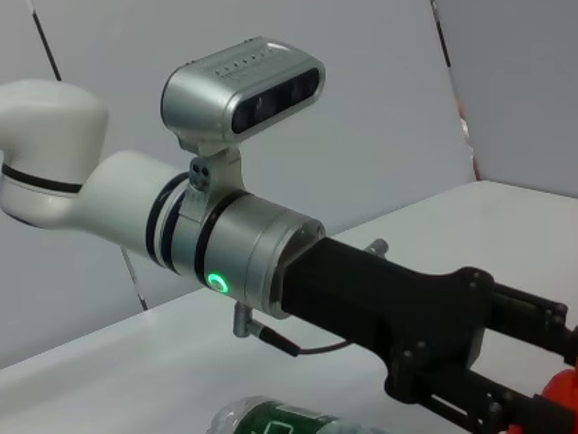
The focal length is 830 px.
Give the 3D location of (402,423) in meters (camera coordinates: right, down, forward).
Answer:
(0.068, 0.126, 0.515)

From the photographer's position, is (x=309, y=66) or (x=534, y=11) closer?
(x=309, y=66)

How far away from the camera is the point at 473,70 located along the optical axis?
889mm

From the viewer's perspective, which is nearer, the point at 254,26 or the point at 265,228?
the point at 265,228

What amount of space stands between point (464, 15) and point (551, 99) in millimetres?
142

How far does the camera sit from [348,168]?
3.020 feet

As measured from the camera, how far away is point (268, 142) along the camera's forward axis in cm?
88.9

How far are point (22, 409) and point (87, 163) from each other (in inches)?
12.23

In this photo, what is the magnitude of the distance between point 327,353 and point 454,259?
0.569 ft

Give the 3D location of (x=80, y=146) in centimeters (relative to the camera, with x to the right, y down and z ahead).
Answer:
(-12.3, -4.2, 48.8)

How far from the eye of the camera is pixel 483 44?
85.4 centimetres

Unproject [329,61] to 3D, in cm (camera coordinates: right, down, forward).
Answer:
(4.3, -16.6, 89.1)

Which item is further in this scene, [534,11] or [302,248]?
[534,11]

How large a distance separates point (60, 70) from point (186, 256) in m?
0.439

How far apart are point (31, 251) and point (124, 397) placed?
0.240 metres

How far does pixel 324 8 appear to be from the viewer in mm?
879

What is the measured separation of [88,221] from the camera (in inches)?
19.10

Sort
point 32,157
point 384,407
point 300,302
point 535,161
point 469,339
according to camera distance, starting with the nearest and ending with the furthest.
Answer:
1. point 469,339
2. point 300,302
3. point 32,157
4. point 384,407
5. point 535,161

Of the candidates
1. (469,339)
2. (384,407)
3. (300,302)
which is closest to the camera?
(469,339)

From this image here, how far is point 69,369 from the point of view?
768mm

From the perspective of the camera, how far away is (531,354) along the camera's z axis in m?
0.552

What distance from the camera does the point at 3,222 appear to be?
82.7cm

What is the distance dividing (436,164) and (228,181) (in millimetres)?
541
